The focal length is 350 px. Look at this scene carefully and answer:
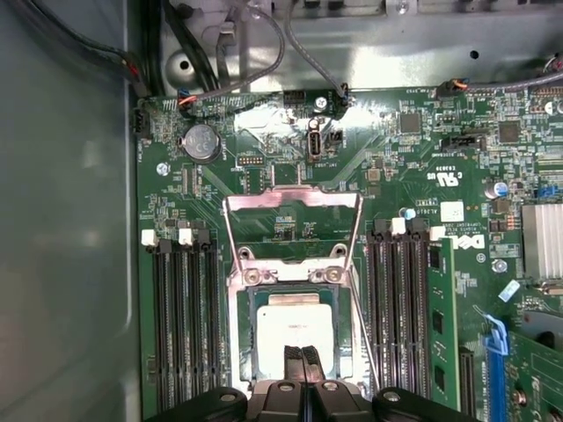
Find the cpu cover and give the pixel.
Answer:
(292, 200)

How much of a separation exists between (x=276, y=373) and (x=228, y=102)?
15.9cm

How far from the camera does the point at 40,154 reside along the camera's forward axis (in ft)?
0.423

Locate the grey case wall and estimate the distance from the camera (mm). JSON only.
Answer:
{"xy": [62, 221], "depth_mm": 141}

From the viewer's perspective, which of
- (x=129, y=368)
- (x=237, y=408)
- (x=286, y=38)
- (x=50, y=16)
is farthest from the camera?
(x=286, y=38)

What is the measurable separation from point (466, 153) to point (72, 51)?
206 mm

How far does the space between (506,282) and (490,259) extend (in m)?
0.016

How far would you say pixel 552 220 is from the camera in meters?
0.191

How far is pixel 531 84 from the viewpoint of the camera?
0.199m

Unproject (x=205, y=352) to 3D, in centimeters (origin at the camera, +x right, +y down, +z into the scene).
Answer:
(-4.4, 8.0, 20.1)

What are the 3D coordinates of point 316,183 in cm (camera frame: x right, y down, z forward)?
(2.0, -1.8, 20.4)

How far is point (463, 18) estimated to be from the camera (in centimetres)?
22.0

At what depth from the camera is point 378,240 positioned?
19.5cm

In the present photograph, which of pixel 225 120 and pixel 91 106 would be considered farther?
pixel 225 120

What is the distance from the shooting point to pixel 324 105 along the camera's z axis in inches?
7.99

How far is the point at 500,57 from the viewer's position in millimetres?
219

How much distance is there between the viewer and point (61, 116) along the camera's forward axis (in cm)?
14.2

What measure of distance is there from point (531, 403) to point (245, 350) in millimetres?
148

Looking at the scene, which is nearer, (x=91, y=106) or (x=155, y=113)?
(x=91, y=106)
